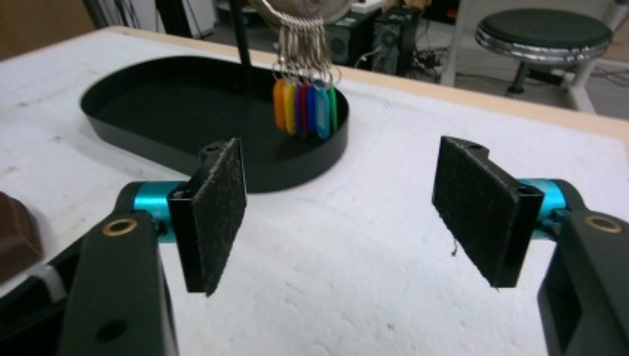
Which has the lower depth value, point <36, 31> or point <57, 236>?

Point <57, 236>, it seems.

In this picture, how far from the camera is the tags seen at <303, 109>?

It's roughly 28.5 cm from the lens.

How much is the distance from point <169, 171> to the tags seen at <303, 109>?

About 12.9 cm, straight-line.

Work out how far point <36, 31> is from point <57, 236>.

Roughly 179.5 cm.

